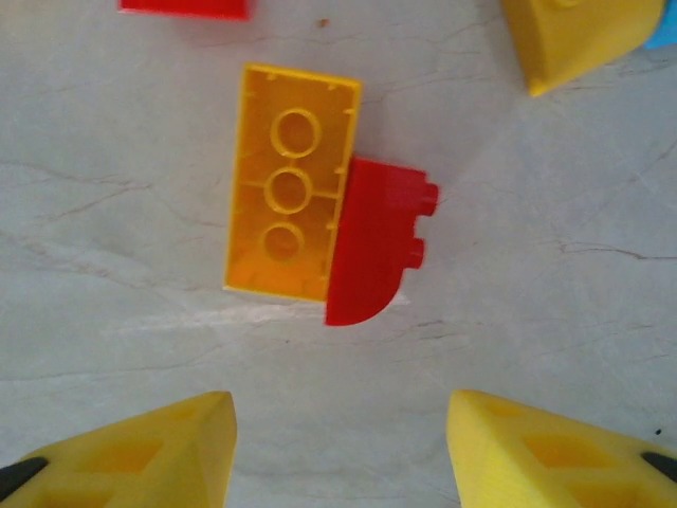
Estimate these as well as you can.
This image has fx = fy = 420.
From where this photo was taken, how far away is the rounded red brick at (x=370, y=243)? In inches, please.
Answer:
4.4 inches
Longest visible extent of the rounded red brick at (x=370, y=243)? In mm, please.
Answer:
43 millimetres
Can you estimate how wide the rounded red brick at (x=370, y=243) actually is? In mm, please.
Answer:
25 millimetres
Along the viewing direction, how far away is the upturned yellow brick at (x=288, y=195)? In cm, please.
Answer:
11.9 centimetres
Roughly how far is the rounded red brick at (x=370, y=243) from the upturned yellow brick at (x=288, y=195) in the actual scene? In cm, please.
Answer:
2.8 centimetres
